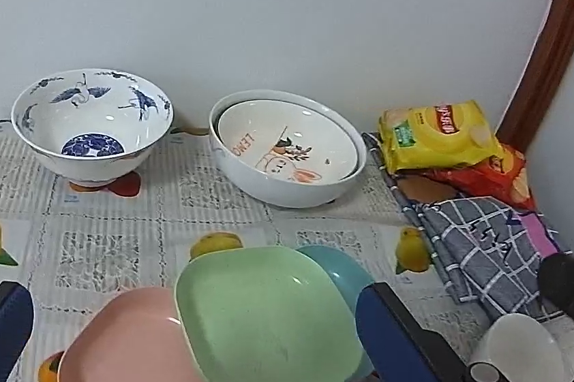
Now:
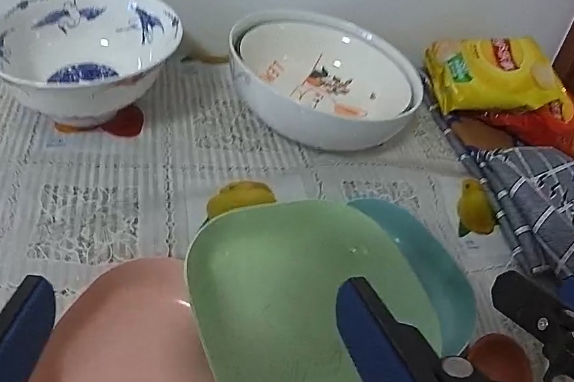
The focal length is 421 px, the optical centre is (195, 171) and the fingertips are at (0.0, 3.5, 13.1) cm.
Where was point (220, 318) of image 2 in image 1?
[202, 331]
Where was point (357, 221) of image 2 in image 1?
[304, 262]
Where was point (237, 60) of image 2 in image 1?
[215, 137]
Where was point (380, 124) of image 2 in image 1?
[330, 186]
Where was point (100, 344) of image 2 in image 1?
[112, 350]
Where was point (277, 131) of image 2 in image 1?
[246, 193]
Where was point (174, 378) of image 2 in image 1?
[167, 373]
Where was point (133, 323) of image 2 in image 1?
[136, 335]
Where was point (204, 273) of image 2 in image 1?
[189, 298]
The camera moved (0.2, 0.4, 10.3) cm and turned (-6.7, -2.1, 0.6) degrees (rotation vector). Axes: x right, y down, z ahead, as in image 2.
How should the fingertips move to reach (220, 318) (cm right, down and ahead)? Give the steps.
In image 1: (202, 331)
Lens distortion: too large to triangulate
Estimated depth ≈ 21.3 cm
Right of the camera ≈ 1.3 cm
Down from the camera ≈ 7.8 cm
From the fingertips = (right, down, depth) - fingertips = (1.3, 7.8, 21.3) - (0.0, 3.5, 13.1) = (1.3, 4.3, 8.2) cm
Between the fingers? no
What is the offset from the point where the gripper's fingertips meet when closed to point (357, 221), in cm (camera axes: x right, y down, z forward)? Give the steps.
In image 1: (304, 262)
Lens distortion: too large to triangulate
Estimated depth ≈ 25.7 cm
Right of the camera ≈ 10.5 cm
Down from the camera ≈ 3.3 cm
From the fingertips = (right, down, depth) - fingertips = (10.5, 3.3, 25.7) - (0.0, 3.5, 13.1) = (10.5, -0.2, 12.6) cm
Between the fingers? no
